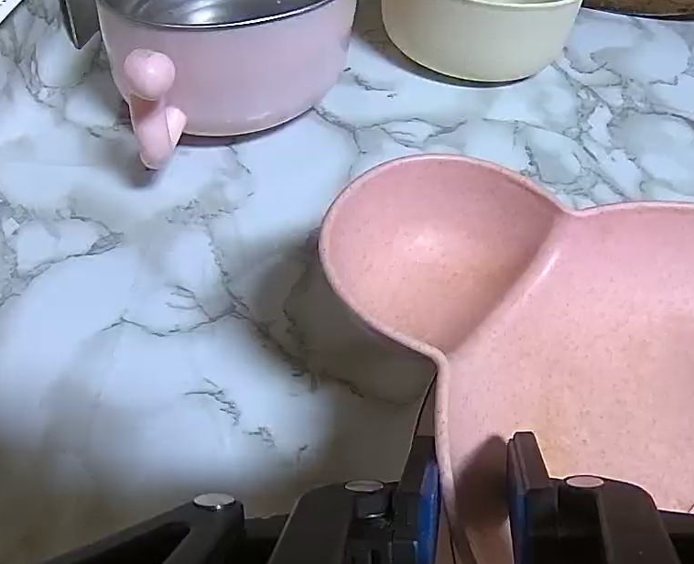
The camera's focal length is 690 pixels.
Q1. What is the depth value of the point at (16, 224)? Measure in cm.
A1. The point at (16, 224) sits about 27.8 centimeters away.

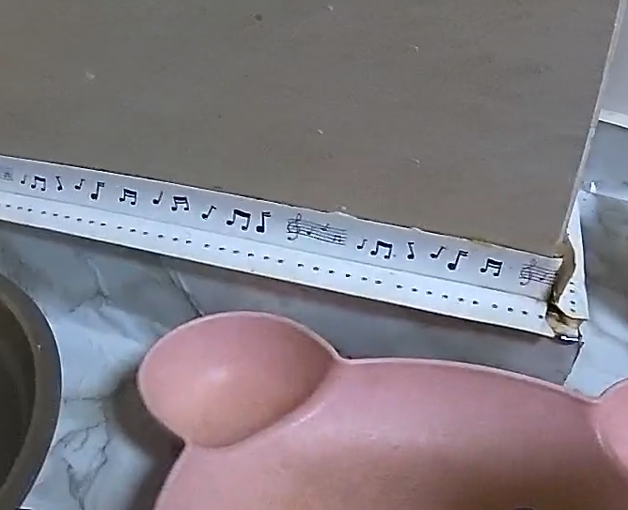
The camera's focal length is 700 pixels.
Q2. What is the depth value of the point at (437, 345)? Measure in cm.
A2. The point at (437, 345) sits about 26.7 centimeters away.

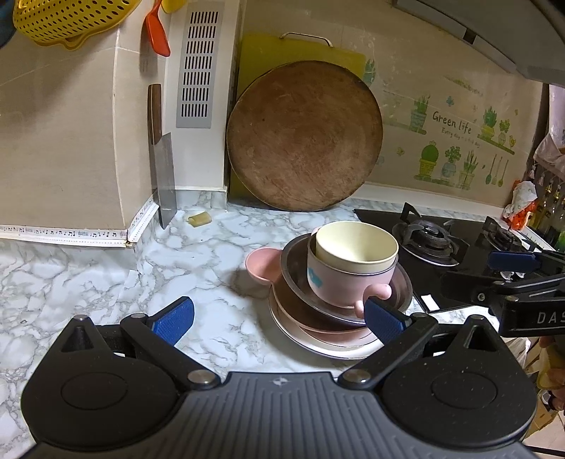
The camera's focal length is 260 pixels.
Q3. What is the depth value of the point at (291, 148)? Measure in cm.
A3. The point at (291, 148) sits about 58.3 centimeters away.

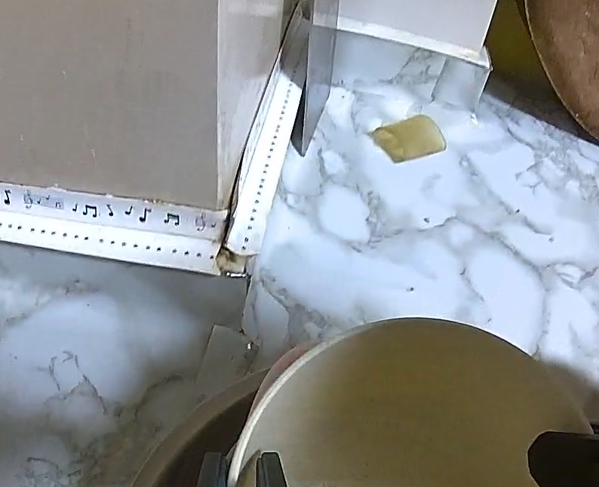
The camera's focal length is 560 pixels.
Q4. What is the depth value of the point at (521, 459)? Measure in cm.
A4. The point at (521, 459) sits about 15.7 centimeters away.

